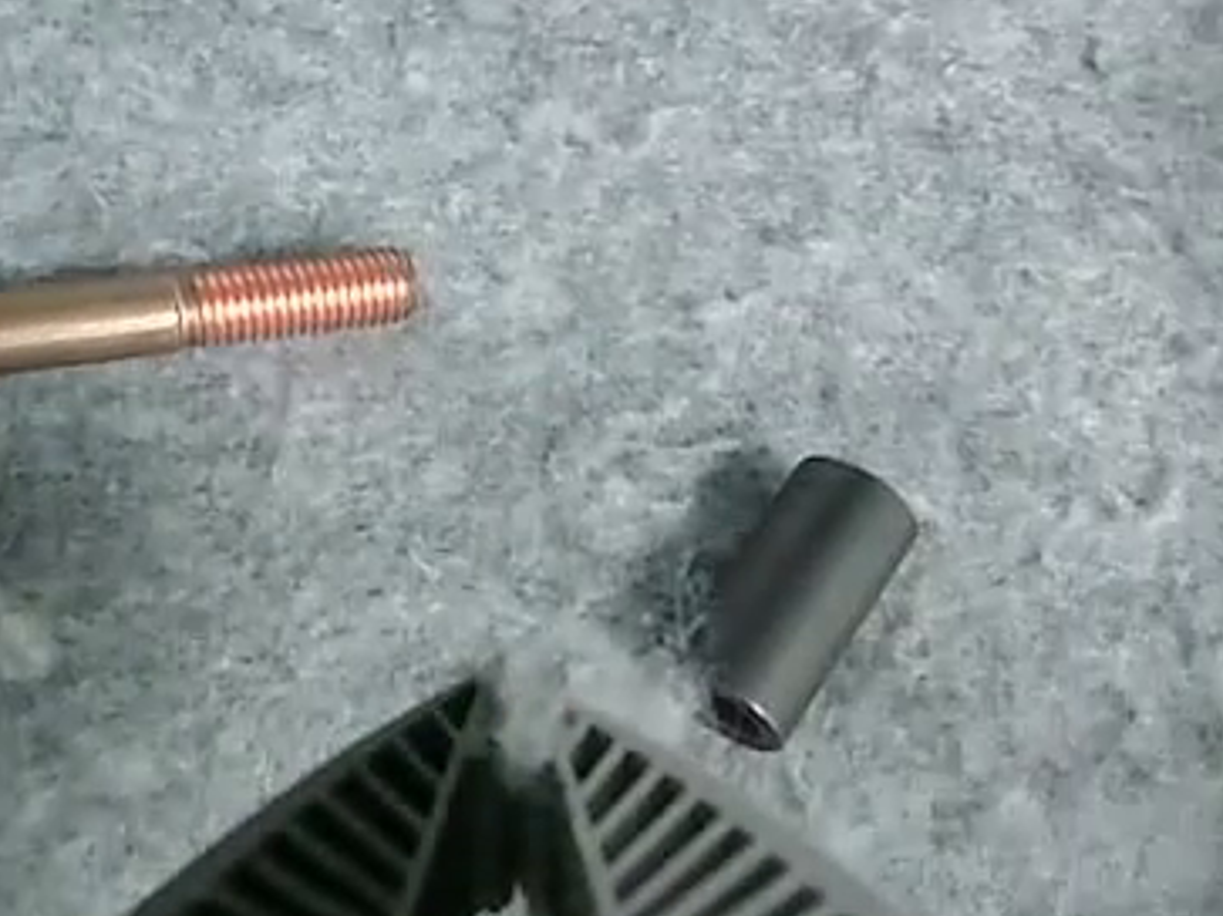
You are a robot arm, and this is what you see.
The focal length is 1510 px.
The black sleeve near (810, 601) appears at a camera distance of 0.182 meters.
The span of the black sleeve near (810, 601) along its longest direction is 0.037 meters.
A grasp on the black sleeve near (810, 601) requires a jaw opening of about 0.018 meters.
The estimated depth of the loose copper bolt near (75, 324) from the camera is 0.174 meters.
